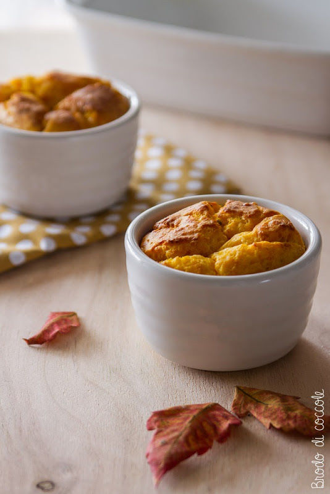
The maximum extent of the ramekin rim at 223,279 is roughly 8.9 cm.
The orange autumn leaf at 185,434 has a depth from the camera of 42.6 cm.
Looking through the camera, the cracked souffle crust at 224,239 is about 48.2 cm away.
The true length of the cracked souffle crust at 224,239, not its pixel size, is 7.7 cm.
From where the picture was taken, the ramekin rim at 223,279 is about 44.2 cm away.
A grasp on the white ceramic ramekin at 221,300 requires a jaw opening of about 8.3 cm.
